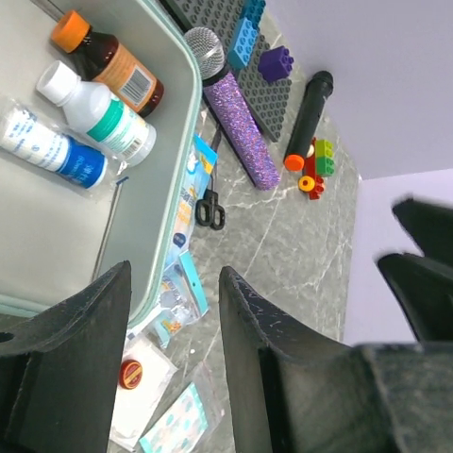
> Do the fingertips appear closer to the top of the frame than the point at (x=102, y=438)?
Yes.
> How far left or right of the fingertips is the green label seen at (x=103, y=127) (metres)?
0.066 m to the left.
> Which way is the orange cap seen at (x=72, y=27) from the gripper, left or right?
I'm going with left.
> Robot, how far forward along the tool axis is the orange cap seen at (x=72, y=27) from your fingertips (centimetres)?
Approx. 21.9 cm.
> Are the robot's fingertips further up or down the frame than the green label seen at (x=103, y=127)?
In the frame, the robot's fingertips appear further down.
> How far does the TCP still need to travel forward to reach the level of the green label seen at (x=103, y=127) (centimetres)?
Roughly 17.2 cm ahead of the tips.
